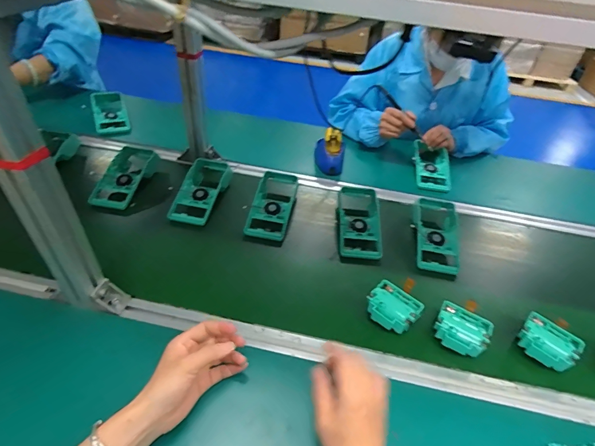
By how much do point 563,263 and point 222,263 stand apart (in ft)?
5.976

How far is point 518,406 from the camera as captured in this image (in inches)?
18.72

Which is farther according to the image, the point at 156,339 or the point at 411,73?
the point at 411,73

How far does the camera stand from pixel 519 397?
19.16 inches

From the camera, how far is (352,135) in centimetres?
101.6

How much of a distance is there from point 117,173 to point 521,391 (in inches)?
33.30

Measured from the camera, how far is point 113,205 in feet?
2.373

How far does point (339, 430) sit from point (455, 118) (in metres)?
0.962

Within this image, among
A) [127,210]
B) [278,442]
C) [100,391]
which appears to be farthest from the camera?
[127,210]

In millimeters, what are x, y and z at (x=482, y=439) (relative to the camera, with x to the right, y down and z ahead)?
(245, 287, 463)

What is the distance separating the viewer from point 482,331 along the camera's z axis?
530 mm

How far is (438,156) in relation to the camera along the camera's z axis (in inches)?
38.83

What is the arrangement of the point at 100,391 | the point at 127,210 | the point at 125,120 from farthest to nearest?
the point at 125,120, the point at 127,210, the point at 100,391

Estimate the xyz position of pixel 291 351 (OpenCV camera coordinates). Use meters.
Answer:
(-0.009, 0.188, 0.510)

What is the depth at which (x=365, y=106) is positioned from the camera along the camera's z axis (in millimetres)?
1026

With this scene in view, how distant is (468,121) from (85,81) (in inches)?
47.95

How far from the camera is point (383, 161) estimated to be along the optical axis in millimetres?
1024

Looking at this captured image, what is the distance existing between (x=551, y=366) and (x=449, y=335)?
152mm

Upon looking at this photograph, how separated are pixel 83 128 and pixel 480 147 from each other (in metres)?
1.095

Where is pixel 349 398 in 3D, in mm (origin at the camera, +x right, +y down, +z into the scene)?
(59, 196, 391)

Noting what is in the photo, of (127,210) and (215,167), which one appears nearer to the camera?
(127,210)

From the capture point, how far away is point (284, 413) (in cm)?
44.2
